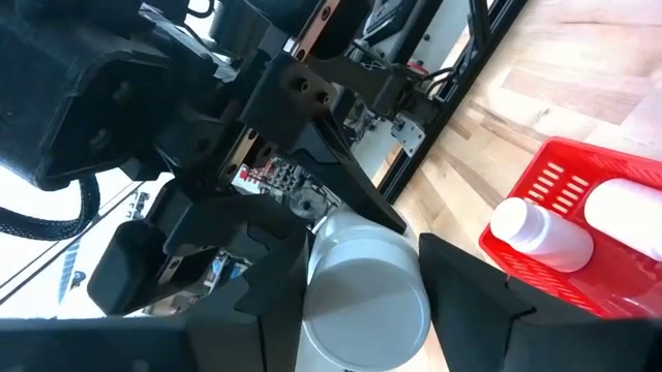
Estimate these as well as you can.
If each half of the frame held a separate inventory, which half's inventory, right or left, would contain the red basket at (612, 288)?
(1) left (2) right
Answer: 2
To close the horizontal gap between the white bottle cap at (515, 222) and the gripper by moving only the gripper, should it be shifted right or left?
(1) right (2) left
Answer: 1
